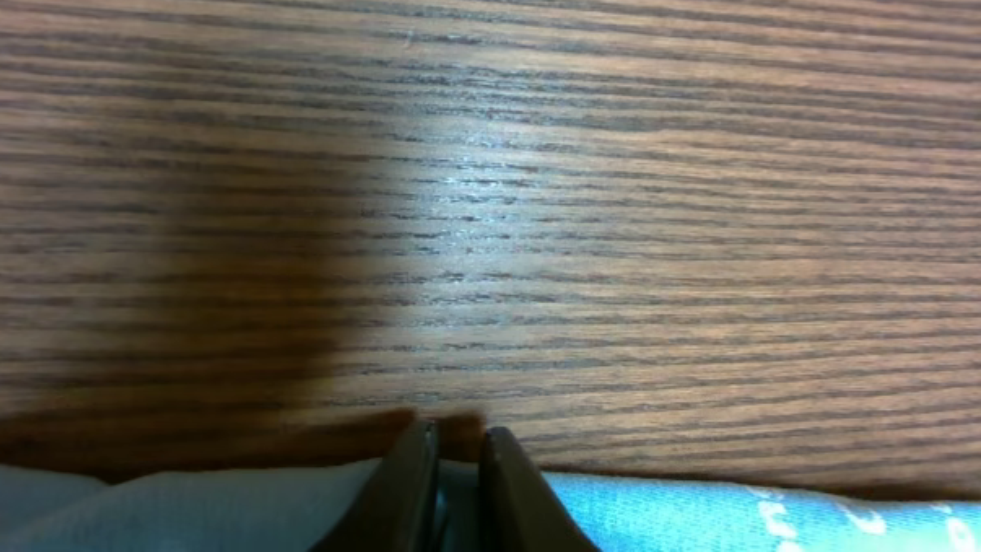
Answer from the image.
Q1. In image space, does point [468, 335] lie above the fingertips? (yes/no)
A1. Yes.

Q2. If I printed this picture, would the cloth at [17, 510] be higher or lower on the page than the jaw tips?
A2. Lower.

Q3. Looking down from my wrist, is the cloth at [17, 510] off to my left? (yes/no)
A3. Yes.

